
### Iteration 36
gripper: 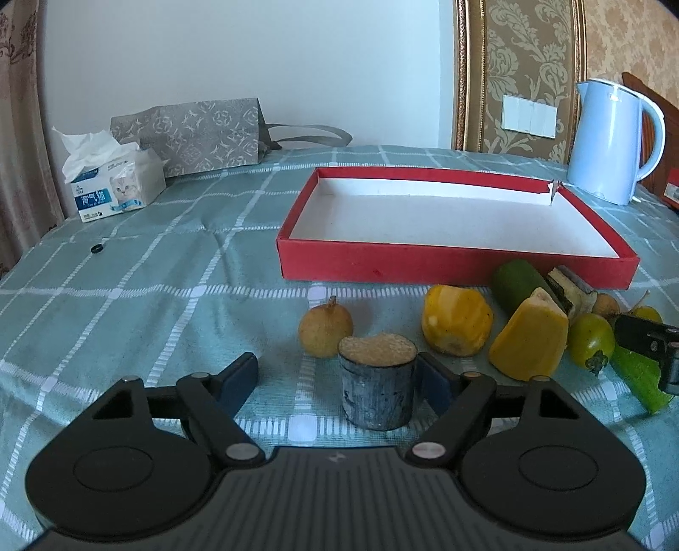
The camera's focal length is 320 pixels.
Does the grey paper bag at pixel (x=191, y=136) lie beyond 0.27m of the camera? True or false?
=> True

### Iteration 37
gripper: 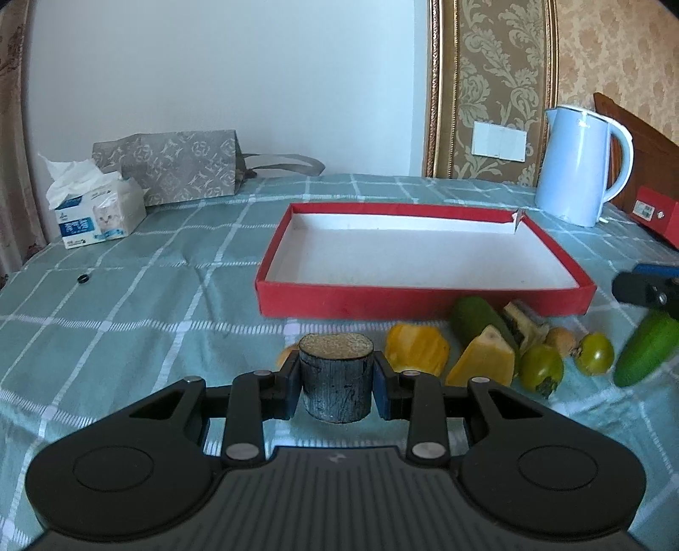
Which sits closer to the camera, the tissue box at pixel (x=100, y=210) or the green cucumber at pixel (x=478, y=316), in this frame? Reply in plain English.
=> The green cucumber, I think.
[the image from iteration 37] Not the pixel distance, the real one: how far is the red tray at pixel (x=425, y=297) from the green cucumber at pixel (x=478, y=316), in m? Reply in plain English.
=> They're about 0.043m apart.

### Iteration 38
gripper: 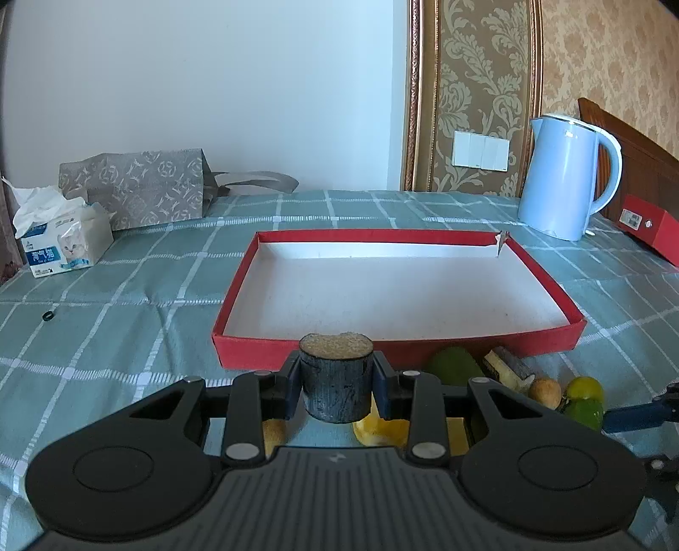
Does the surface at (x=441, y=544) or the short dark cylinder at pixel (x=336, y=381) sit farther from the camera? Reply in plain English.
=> I'd go with the short dark cylinder at pixel (x=336, y=381).
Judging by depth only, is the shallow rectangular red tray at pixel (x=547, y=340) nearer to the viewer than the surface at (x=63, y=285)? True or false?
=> True
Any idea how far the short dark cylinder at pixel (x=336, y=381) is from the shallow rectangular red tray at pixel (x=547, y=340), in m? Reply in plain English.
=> Estimated: 0.199m.

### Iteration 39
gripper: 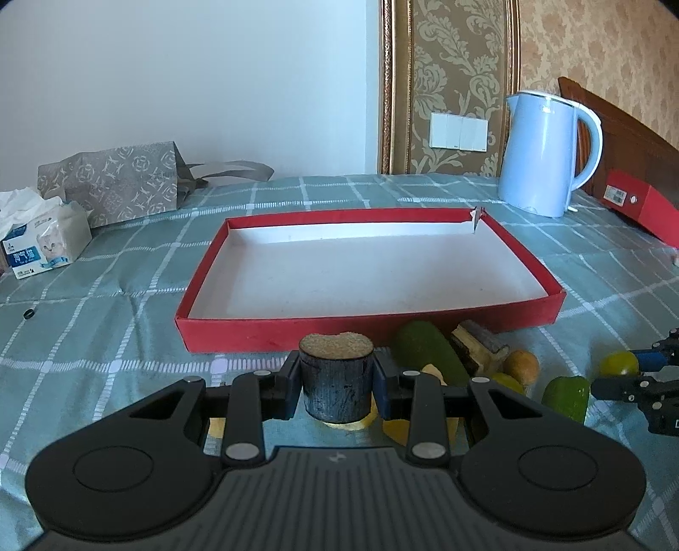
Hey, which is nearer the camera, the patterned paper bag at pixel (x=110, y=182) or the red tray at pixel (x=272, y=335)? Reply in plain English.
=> It's the red tray.
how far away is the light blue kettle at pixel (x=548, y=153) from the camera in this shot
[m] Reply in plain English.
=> Estimated at 0.449m.

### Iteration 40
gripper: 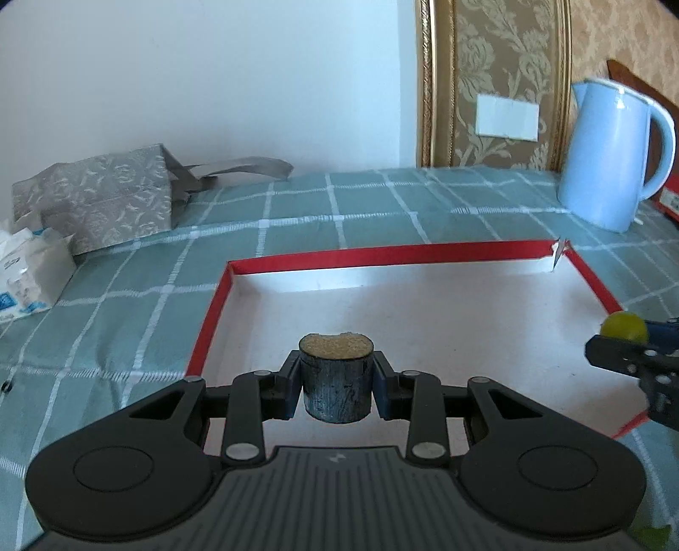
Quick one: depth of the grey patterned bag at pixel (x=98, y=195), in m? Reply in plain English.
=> The grey patterned bag at pixel (x=98, y=195) sits about 0.324m away.
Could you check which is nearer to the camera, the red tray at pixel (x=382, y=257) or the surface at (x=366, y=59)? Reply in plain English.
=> The red tray at pixel (x=382, y=257).
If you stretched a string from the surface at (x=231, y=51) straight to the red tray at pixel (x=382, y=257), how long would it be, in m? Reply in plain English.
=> I'd say 0.548m.
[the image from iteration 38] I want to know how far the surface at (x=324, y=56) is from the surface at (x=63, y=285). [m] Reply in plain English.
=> My estimate is 0.714m.
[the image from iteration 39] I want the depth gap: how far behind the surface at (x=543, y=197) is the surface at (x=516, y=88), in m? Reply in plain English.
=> The surface at (x=516, y=88) is farther by 0.163m.

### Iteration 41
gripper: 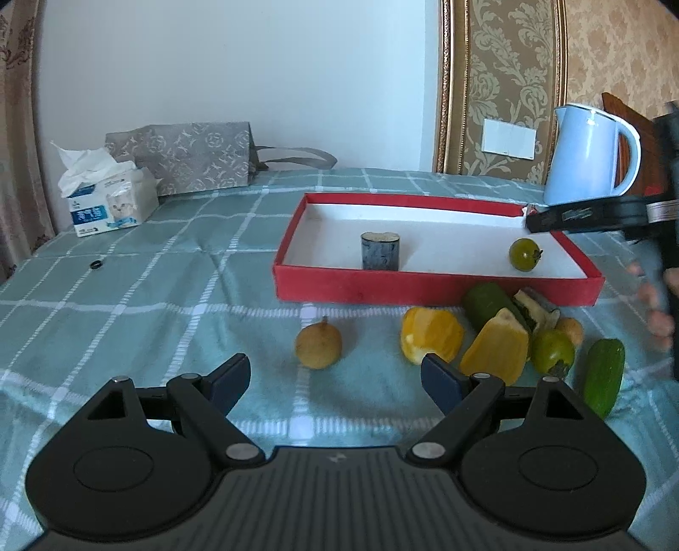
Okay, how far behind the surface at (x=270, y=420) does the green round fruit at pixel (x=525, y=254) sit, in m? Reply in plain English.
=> That's about 0.124m.
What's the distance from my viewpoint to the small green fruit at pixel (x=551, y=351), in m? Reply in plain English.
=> The depth is 0.173m.
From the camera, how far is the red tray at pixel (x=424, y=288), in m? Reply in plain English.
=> Roughly 0.240m from the viewpoint.
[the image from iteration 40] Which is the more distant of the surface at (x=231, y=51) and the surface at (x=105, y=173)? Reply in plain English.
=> Looks like the surface at (x=231, y=51).
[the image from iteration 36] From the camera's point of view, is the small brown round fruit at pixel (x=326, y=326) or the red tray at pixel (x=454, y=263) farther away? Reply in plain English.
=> The red tray, by depth.
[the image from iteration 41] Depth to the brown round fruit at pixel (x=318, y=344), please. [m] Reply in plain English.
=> Somewhere near 0.190m.
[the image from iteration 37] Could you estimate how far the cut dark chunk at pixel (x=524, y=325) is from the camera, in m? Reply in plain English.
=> It's roughly 0.203m from the lens.
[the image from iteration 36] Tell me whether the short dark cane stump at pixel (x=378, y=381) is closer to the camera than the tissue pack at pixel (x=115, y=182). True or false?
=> True
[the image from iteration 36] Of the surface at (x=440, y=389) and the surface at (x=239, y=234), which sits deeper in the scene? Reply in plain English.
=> The surface at (x=239, y=234) is deeper.
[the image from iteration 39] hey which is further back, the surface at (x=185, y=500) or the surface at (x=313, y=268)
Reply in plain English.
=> The surface at (x=313, y=268), by depth.
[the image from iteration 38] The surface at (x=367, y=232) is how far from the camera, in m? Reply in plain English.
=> Its depth is about 0.371m.
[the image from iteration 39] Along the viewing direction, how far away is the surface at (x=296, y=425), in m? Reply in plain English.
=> 0.173m.
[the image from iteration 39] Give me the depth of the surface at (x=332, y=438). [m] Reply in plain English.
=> Looks like 0.166m.
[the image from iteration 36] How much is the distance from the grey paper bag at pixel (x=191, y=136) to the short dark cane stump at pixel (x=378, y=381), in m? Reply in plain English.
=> About 0.509m.
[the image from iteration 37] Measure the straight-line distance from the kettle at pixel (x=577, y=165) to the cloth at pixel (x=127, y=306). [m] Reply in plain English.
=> It comes to 0.729m.
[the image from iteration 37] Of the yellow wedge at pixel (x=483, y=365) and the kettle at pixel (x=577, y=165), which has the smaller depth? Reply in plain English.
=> It looks like the yellow wedge is nearer.
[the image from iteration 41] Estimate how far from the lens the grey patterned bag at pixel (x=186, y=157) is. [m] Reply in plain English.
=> That's 0.481m.
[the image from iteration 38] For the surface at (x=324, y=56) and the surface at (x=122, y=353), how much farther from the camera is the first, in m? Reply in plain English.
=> About 0.397m further away.
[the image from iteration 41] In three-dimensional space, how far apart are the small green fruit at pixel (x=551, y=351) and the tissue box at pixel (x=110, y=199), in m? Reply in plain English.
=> Around 0.536m.
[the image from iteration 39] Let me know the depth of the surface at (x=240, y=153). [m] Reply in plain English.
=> 0.718m.
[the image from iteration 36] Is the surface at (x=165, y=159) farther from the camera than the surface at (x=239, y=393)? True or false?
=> True
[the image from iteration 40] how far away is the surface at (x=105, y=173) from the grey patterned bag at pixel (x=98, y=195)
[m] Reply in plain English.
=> About 0.033m, straight-line.
